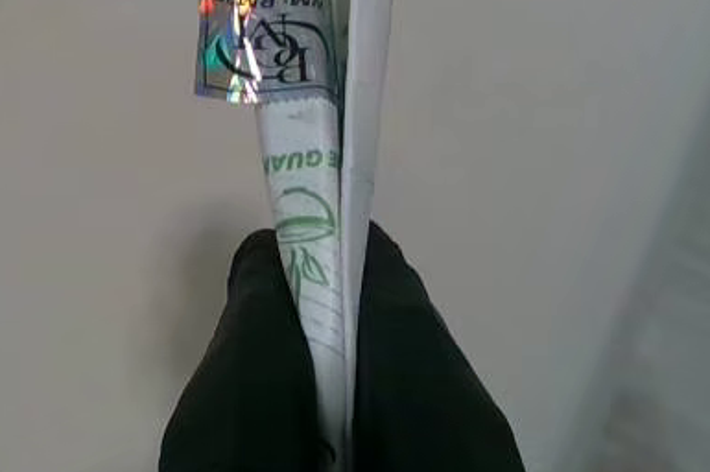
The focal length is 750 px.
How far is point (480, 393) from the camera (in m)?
0.065
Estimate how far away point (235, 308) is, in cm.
7.6
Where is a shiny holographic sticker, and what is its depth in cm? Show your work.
Position in the image: (266, 26)
Edges: (199, 21), (328, 13)
Size in the image = sqrt((328 - 199)^2 + (21 - 13)^2) = 129 px
Real size ≈ 1.5 cm
Distance = focal length * real size / size in the image = 750 * 1.5 / 129 = 8.7 cm
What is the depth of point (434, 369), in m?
0.066
